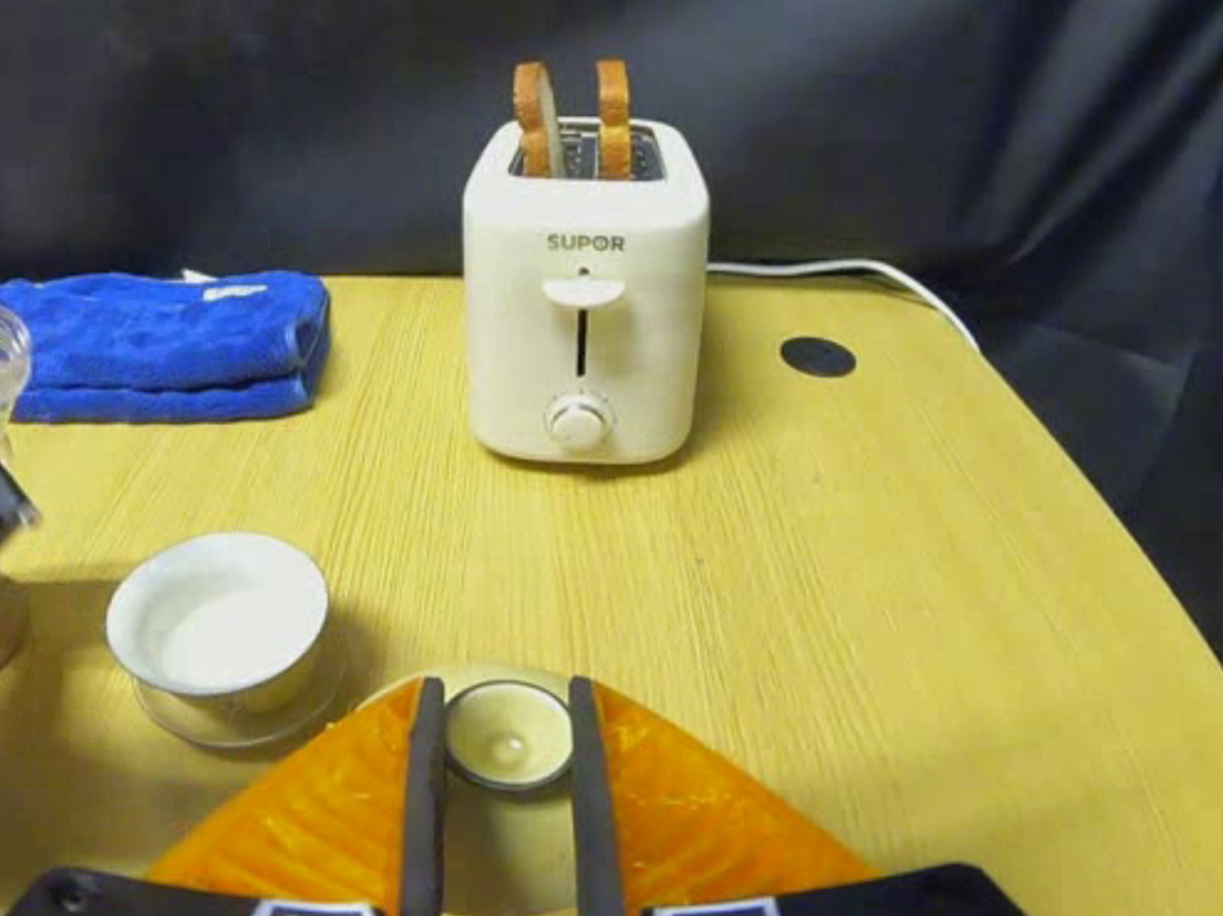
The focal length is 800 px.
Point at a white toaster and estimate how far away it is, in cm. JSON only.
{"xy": [576, 242], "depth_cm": 37.9}
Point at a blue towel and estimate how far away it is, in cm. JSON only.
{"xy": [160, 348], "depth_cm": 52.6}
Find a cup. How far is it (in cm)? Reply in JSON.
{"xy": [224, 659], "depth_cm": 27.1}
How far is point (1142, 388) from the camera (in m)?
0.612
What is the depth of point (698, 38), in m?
0.561
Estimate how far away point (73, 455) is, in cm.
46.8
